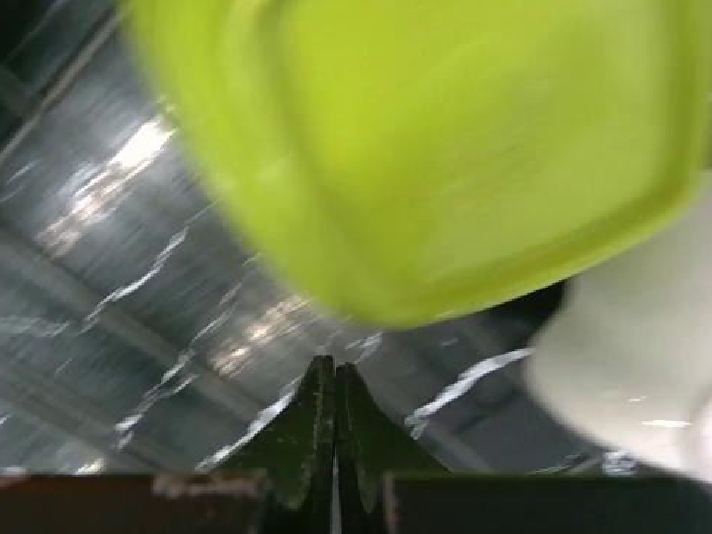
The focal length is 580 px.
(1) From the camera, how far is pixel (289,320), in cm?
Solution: Around 18 centimeters.
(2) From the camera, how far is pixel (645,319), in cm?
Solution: Around 13 centimeters.
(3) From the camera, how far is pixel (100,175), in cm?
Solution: Around 15 centimeters.
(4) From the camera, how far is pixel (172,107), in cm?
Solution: Around 14 centimeters.
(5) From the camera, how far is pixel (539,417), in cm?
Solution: Around 21 centimeters.
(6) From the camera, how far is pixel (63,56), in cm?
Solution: Around 13 centimeters.
